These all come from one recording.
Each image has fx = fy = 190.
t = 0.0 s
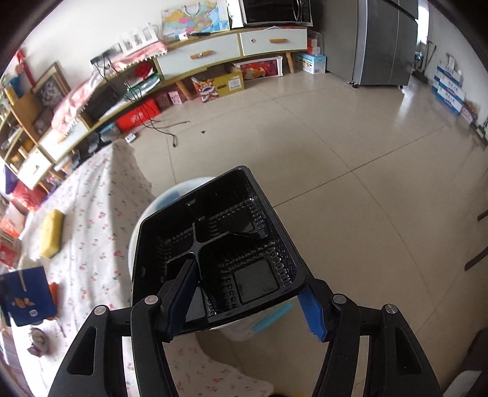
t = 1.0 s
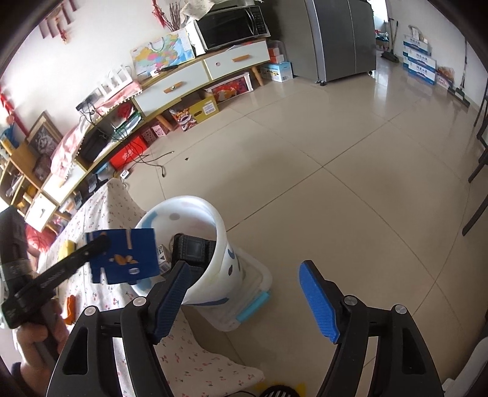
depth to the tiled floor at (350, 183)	23.0 inches
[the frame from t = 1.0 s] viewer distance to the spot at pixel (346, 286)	16.9 inches
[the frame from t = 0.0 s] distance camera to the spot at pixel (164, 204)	9.5 inches
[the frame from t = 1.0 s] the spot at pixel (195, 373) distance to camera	8.5 inches
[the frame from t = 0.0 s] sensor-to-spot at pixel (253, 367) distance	14.0 inches
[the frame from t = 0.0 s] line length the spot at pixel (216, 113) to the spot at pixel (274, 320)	36.1 inches
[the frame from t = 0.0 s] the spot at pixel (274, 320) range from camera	12.1 inches
